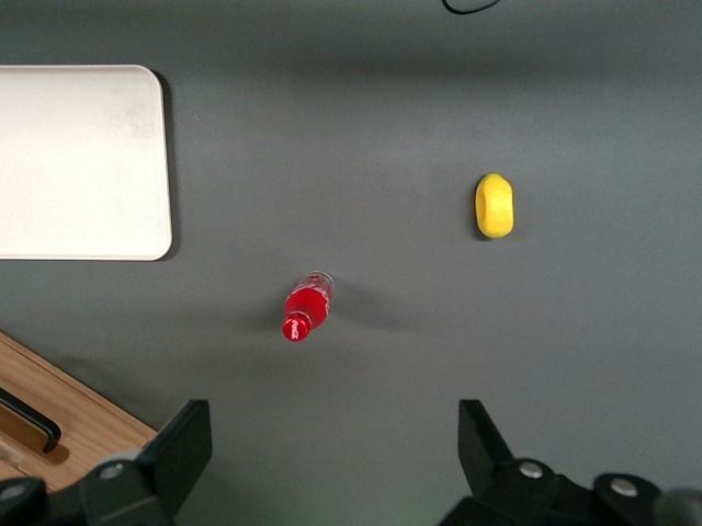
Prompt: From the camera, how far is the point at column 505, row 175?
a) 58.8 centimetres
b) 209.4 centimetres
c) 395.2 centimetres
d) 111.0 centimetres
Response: a

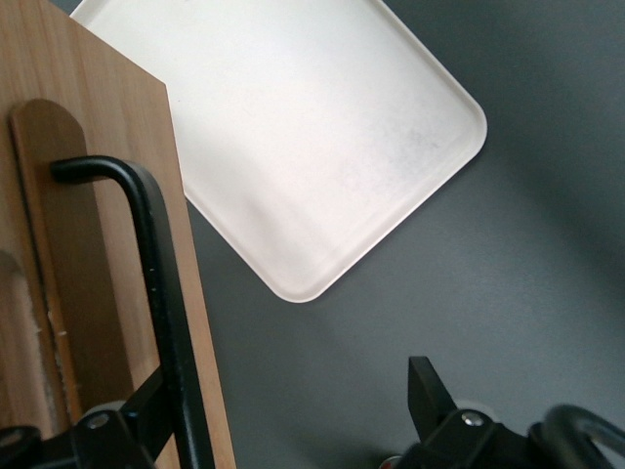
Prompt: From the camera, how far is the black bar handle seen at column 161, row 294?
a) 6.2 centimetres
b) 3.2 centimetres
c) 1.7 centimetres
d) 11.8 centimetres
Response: d

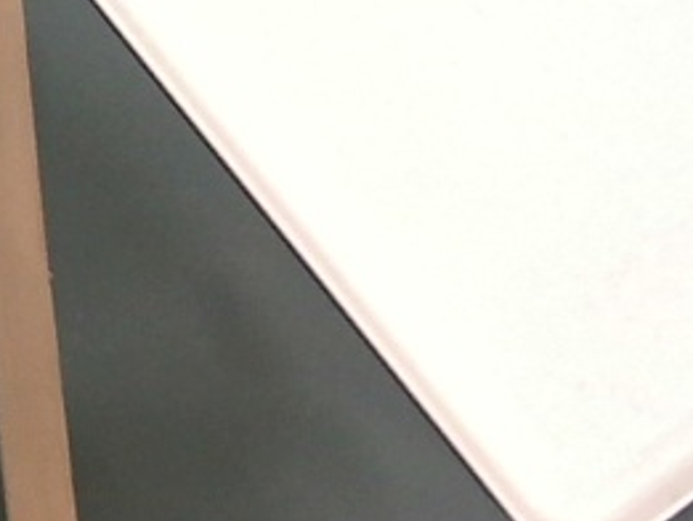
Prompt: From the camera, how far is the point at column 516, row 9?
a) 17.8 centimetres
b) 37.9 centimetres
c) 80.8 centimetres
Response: b

